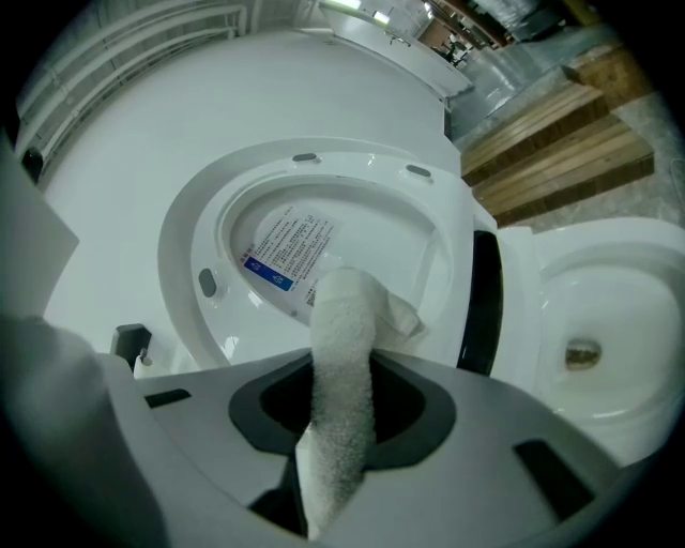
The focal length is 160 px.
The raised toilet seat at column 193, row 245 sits 17.4 centimeters from the camera.
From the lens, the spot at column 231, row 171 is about 24.9 centimeters away.
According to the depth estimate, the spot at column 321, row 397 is 8.0 centimeters from the camera.
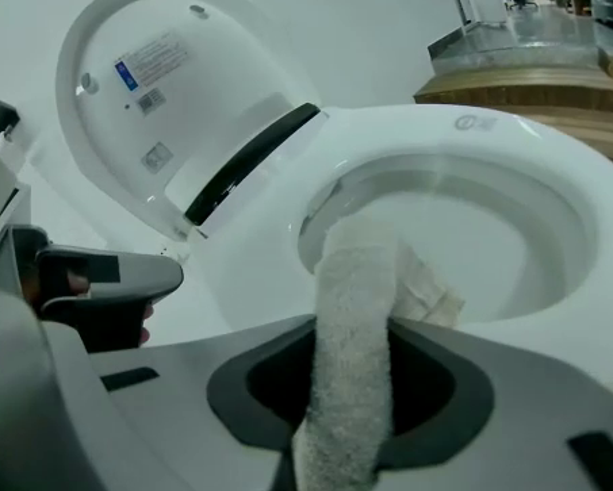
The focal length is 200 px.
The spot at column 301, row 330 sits 8.9 centimeters from the camera.
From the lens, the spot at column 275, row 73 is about 35.0 centimeters away.
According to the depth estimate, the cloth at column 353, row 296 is 9.2 centimeters from the camera.
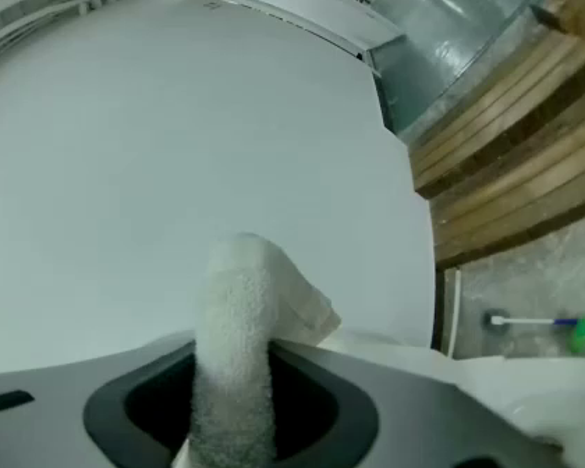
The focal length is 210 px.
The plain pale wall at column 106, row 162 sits 40.3 centimeters from the camera.
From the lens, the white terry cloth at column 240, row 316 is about 8.8 centimeters away.
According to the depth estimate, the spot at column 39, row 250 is 26.0 centimeters from the camera.
